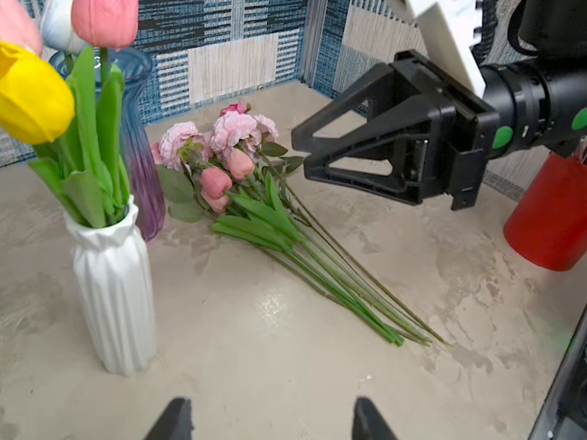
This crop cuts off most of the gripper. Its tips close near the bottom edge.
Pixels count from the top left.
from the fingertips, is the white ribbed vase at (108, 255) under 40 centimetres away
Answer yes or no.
yes
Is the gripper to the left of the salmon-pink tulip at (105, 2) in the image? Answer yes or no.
no
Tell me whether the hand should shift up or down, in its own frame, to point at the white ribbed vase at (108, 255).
It's down.
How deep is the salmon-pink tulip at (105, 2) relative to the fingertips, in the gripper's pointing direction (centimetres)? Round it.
Around 16 centimetres forward.
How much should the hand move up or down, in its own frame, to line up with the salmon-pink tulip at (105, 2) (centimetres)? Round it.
It's 8 centimetres up.
